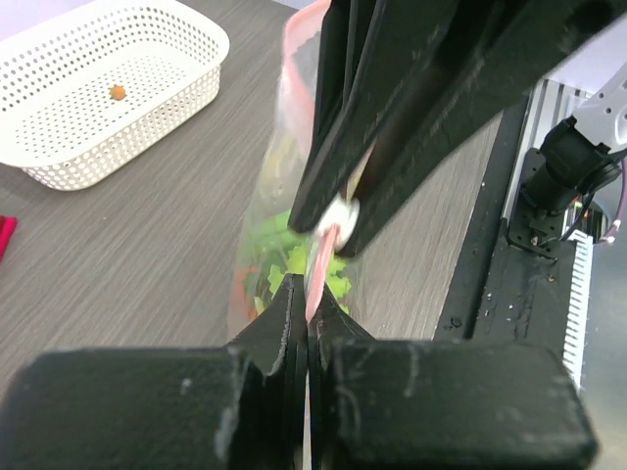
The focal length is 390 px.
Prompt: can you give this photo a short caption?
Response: black gripper over a table with a bag and basket

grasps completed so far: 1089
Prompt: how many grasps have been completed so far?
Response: 1089 grasps

Prompt: Give me the range from the camera to the spot at (373, 318). Report lengths in centimetres. No need to be exact.
Response: 46 cm

Prompt: Tell me the distance from the viewpoint to the point @ (338, 217). Report lengths in centimetres. No need to be exact.
Response: 11 cm

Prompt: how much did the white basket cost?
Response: can't tell from the photo

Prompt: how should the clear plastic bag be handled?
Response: grip it gently by its top edge so it doesn't tear or tip over.

